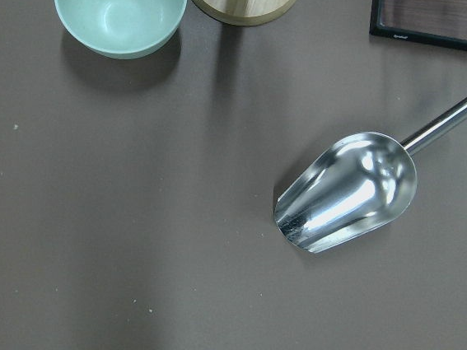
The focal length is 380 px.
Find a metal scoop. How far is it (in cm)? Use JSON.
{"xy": [357, 187], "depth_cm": 40.4}
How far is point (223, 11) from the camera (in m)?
0.438
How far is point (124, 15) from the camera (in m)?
0.431
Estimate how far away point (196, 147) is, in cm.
42.5
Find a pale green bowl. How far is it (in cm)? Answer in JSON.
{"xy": [123, 13], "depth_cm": 43.1}
